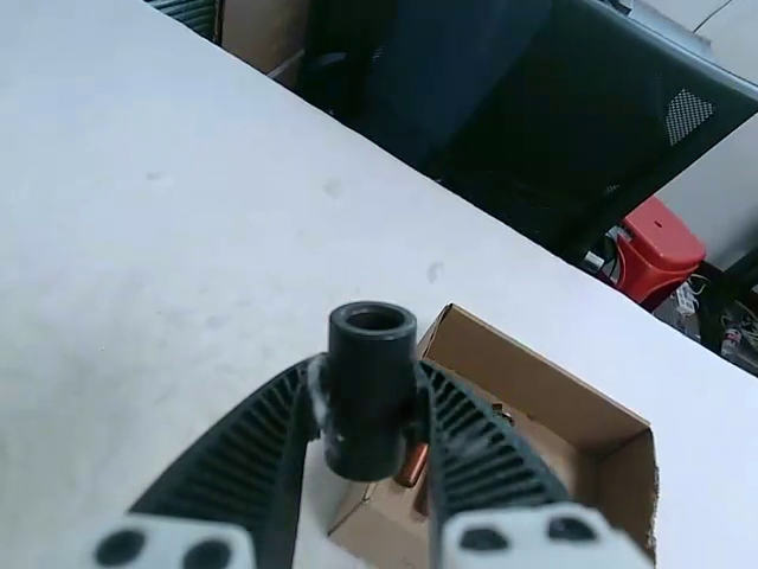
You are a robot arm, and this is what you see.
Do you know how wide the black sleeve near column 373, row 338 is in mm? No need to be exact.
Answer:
24 millimeters
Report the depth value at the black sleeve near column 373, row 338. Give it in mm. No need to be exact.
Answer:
114 millimeters
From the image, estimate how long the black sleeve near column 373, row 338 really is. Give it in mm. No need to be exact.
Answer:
43 millimeters
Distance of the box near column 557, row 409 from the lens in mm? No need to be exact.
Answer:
366 millimeters
